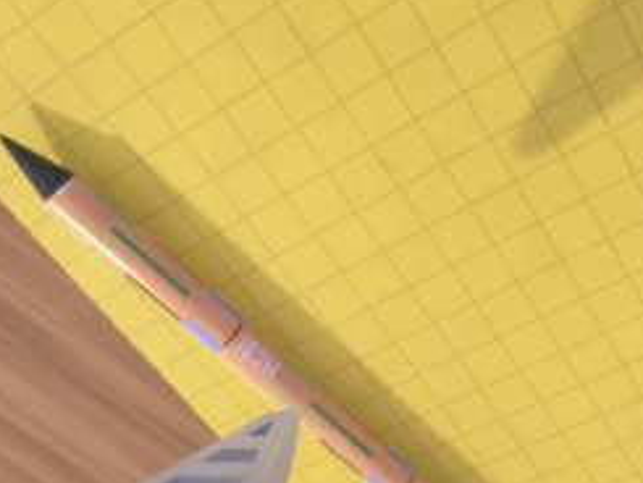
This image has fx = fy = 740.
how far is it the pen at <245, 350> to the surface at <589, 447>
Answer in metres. 0.09
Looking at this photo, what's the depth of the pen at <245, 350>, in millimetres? 165
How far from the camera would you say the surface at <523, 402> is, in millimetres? 171
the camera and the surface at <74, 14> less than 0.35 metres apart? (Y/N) Y
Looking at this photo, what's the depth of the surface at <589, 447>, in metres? 0.17
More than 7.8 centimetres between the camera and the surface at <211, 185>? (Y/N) Y
